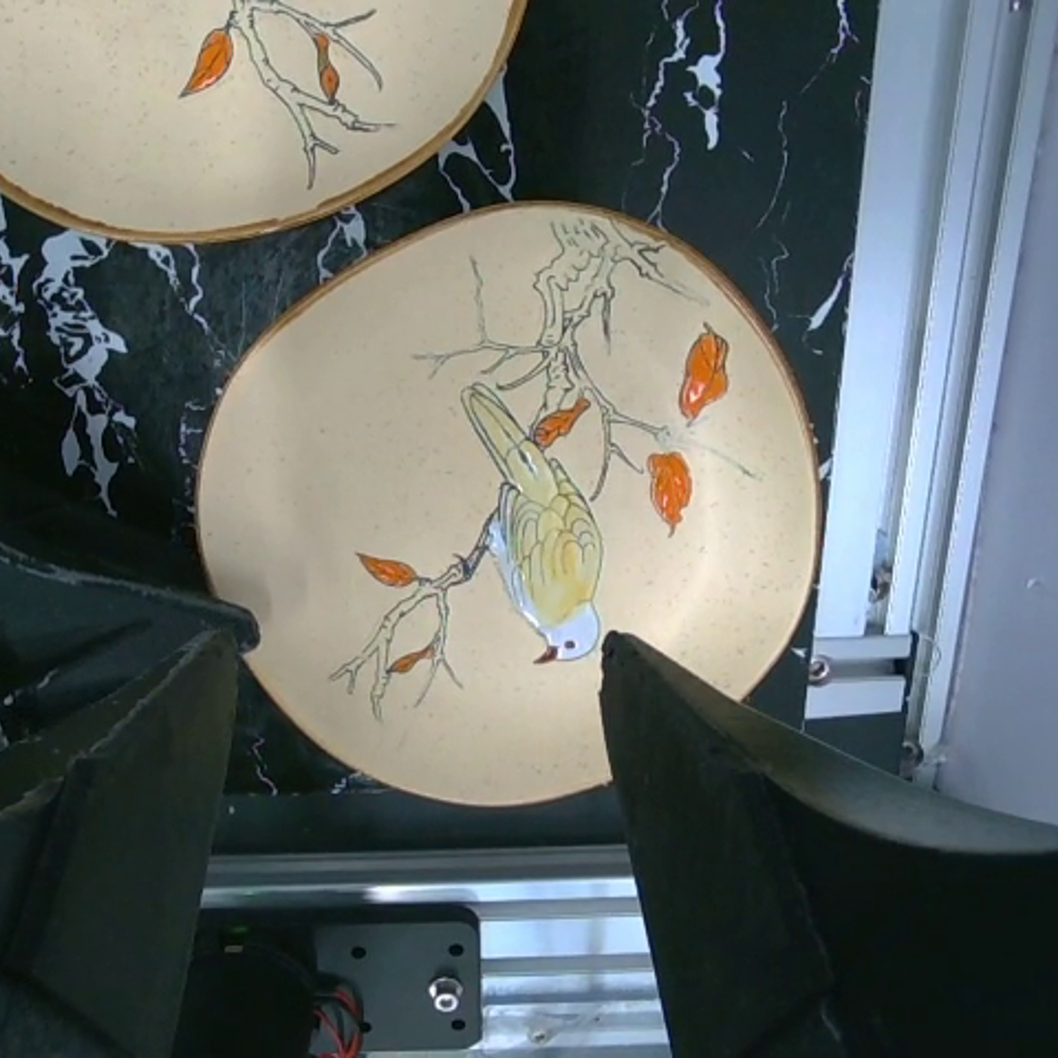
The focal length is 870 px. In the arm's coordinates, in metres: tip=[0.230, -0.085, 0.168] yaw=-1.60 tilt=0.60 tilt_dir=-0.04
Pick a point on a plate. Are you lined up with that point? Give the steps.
Plate: pixel (521, 439)
Where the gripper would land, going straight down: (417, 478)
Error right in the image ≈ 0.035 m
Error up in the image ≈ 0.013 m
Image right, in the arm's axes = (cos(yaw), sin(yaw)) = (cos(-1.60), sin(-1.60)) = (-0.029, -1.000)
Image up, in the arm's axes = (-sin(yaw), cos(yaw)) = (1.000, -0.029)
Move = error right × image right + error up × image up = 0.035 × (-0.029, -1.000) + 0.013 × (1.000, -0.029) = (0.012, -0.035) m
New position = tip + move = (0.230, -0.085) + (0.012, -0.035) = (0.242, -0.120) m
Length of the move = √(0.012² + (-0.035)²) = 0.037 m
Lined up (within 0.02 m)? 0.037 ≥ 0.02, so no
